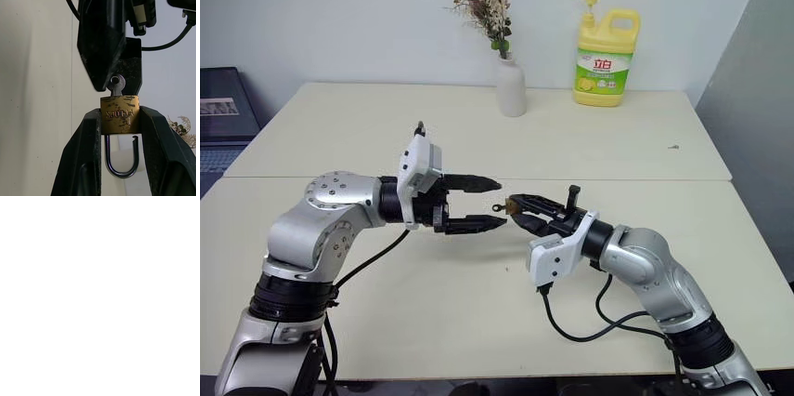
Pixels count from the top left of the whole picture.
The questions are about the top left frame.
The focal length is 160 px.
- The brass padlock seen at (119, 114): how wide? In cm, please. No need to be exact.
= 2
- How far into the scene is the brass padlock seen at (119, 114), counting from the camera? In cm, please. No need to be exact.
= 9
